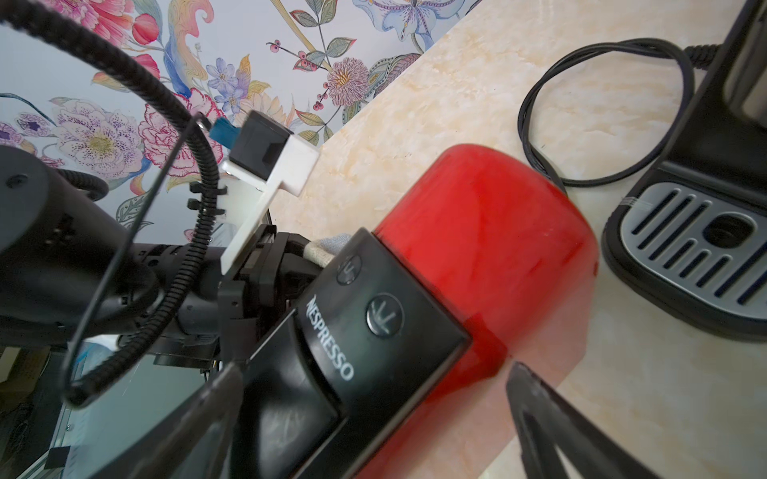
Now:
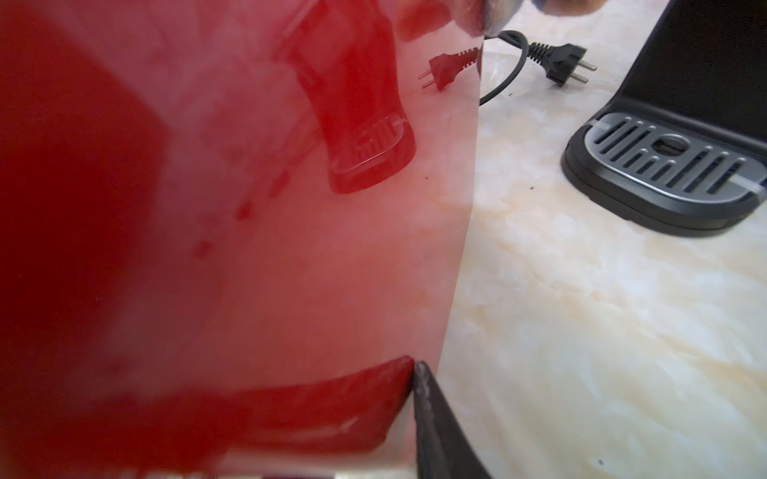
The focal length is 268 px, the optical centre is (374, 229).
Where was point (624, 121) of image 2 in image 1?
[672, 195]
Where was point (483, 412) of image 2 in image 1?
out of view
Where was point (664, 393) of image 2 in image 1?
out of view
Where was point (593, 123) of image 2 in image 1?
[632, 203]
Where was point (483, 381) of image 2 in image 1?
out of view
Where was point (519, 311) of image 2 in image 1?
hidden
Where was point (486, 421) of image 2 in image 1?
out of view
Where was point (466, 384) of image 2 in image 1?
out of view
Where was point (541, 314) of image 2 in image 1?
hidden
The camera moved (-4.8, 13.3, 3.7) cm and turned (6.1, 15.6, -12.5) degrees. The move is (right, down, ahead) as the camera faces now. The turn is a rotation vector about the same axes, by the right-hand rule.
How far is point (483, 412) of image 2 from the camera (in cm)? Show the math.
In image 1: out of view, so can't triangulate
Estimated depth: about 14.8 cm
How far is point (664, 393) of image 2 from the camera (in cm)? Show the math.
In image 1: out of view, so can't triangulate
Estimated depth: about 14.2 cm
